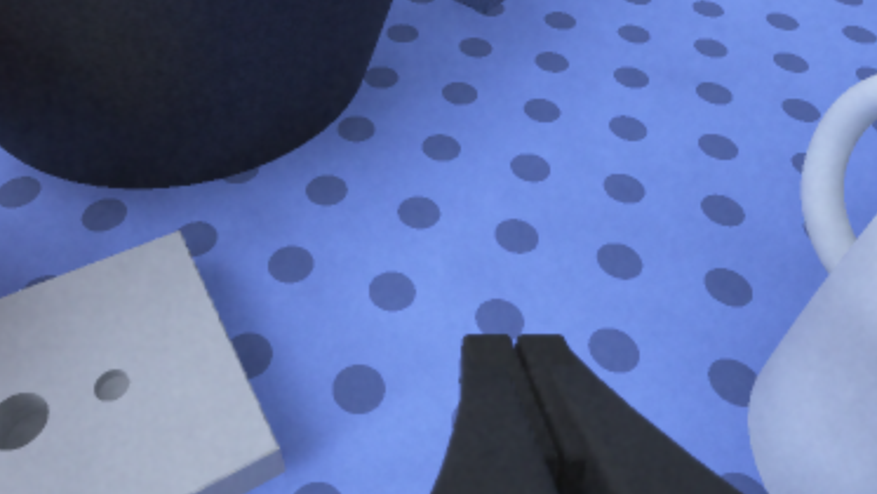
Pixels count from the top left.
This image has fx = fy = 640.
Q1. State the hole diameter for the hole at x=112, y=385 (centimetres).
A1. 0.8 cm.

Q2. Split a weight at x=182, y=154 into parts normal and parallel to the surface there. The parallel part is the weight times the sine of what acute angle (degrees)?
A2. 74 degrees.

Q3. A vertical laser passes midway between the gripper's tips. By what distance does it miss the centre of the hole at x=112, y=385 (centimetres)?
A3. 8.3 cm.

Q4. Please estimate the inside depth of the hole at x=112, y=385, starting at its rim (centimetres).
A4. 0.3 cm.

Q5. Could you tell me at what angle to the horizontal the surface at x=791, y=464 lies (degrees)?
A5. 84 degrees.

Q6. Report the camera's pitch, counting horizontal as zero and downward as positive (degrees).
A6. 52 degrees.

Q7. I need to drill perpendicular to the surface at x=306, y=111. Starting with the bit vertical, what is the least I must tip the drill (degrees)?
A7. 74 degrees.

